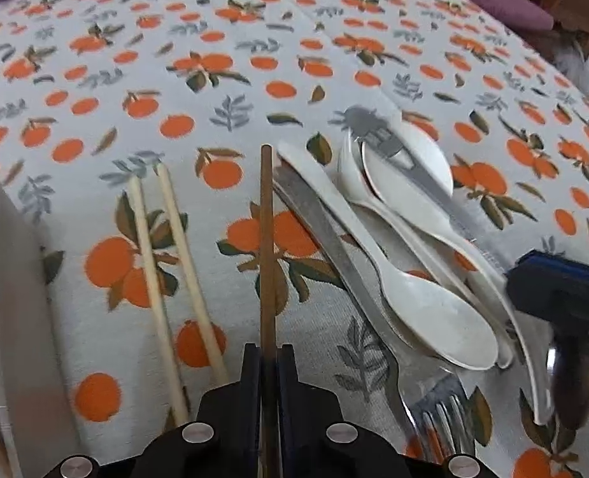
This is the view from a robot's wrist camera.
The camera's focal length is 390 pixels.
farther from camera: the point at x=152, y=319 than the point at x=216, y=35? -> no
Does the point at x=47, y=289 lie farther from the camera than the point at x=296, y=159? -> no
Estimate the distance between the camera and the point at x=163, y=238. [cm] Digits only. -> 18.0
